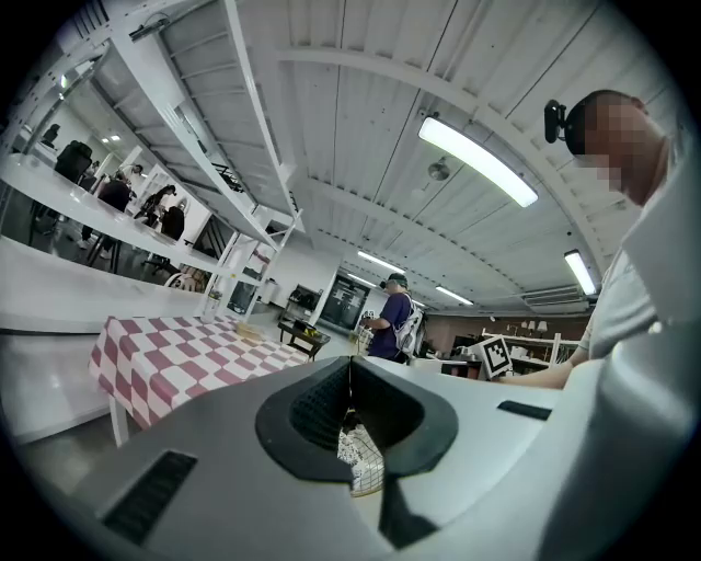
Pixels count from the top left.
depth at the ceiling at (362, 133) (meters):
1.52
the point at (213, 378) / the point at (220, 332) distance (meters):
0.39
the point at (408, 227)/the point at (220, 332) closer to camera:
point at (220, 332)
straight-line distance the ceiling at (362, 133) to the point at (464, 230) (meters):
2.06
